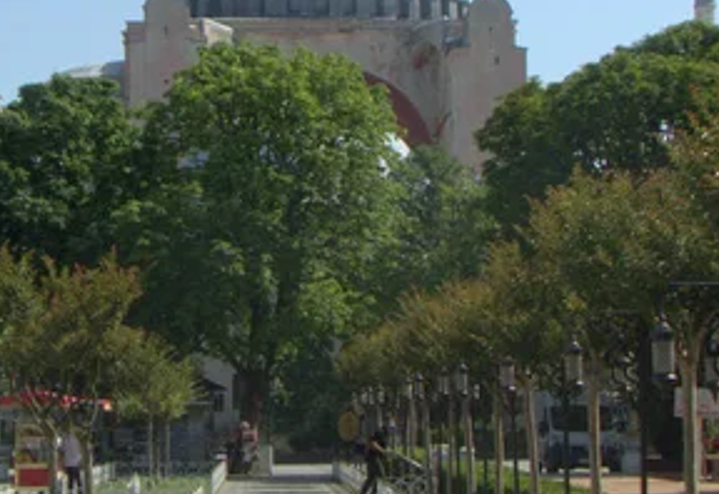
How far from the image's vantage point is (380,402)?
39264mm

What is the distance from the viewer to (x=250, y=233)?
1468 inches

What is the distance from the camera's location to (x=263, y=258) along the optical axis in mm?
37002

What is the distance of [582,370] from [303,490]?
19265mm

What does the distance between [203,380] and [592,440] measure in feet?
114

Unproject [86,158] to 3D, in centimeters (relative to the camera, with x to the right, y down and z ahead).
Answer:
(-653, -211, 3948)

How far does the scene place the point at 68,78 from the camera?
40.9 metres

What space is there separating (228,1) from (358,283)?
129ft

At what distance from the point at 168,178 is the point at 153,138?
49.5 inches

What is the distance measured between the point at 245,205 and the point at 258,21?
35.4 meters

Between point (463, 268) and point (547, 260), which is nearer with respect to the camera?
point (547, 260)

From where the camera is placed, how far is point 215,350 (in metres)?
39.5

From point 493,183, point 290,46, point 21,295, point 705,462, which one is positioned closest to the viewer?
point 21,295

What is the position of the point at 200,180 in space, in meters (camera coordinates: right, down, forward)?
(-3.67, -1.53, 38.33)

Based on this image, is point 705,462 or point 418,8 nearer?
point 705,462

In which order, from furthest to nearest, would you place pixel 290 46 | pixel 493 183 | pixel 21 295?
pixel 290 46 > pixel 493 183 > pixel 21 295

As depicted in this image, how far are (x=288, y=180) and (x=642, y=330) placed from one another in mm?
24267

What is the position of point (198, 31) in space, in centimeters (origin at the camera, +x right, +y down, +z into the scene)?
(-662, -887, 6783)

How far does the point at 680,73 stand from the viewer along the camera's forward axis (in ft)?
109

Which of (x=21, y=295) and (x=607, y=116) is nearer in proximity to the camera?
(x=21, y=295)

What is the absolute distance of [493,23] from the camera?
6925 centimetres

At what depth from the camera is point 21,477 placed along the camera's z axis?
1166 inches

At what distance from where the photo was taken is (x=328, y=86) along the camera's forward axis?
39641 millimetres
